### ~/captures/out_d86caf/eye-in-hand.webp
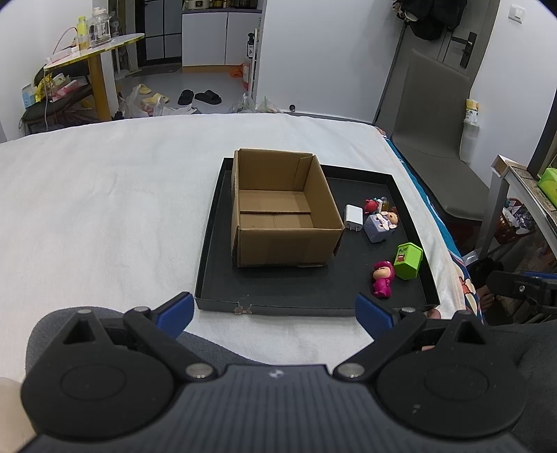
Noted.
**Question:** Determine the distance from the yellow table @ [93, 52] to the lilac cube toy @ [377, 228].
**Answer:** 1188 mm

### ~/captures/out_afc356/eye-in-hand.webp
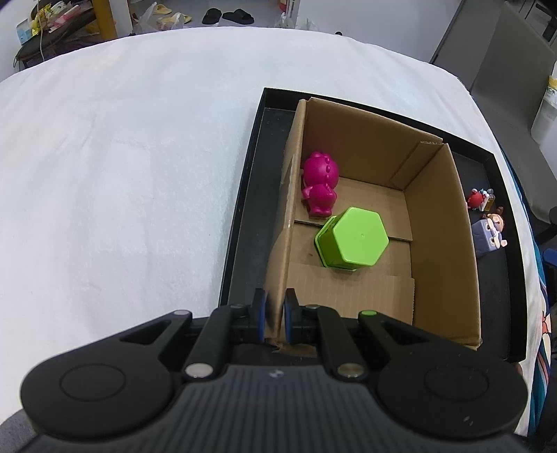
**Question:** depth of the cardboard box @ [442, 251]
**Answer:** 197 mm

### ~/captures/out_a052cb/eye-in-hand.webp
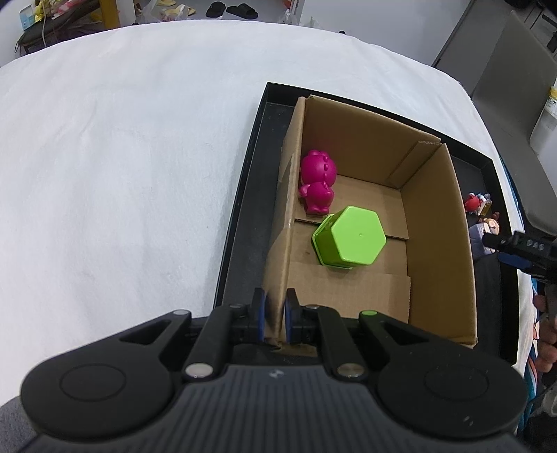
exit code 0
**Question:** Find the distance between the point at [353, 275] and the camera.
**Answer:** 219 mm

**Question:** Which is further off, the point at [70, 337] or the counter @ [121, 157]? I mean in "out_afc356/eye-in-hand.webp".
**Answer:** the counter @ [121, 157]

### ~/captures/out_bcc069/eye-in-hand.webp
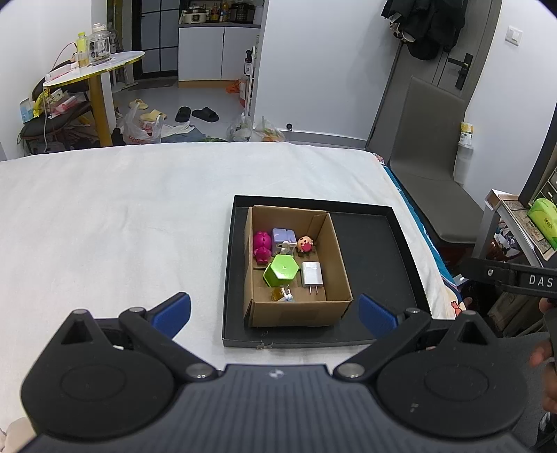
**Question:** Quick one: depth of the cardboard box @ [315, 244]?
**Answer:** 534 mm

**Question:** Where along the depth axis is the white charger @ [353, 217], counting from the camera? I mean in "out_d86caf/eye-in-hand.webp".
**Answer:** 487 mm

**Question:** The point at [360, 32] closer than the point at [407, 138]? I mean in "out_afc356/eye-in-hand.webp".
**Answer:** no

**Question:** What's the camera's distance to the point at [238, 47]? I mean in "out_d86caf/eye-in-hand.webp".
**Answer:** 2133 mm

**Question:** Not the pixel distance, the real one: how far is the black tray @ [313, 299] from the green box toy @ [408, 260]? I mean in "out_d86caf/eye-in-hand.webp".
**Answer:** 179 mm

